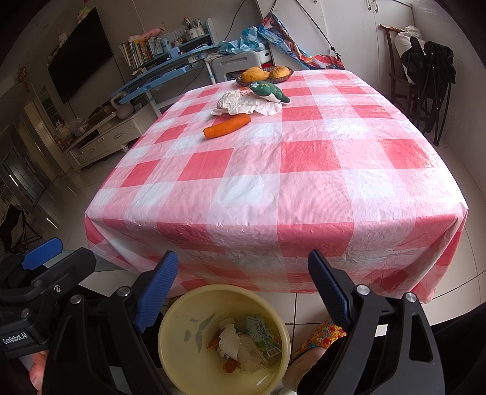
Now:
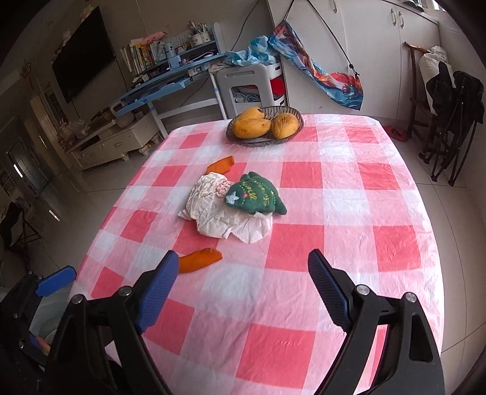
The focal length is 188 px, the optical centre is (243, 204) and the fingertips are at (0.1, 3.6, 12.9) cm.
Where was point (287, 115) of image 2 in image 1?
[280, 67]
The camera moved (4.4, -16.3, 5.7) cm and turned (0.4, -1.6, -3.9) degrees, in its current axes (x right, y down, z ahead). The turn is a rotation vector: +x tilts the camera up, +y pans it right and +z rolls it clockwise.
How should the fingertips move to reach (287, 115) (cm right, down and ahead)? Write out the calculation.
Match in image 1: (280, 67)
Lens distortion: too large to triangulate
Estimated depth: about 28.8 cm
Right of the camera: about 7.6 cm
Down from the camera: about -15.1 cm
From the fingertips = (right, down, depth) - fingertips = (7.6, -15.1, 28.8) - (0.1, 3.6, 12.9) = (7.5, -18.7, 15.9) cm
Between the fingers? no
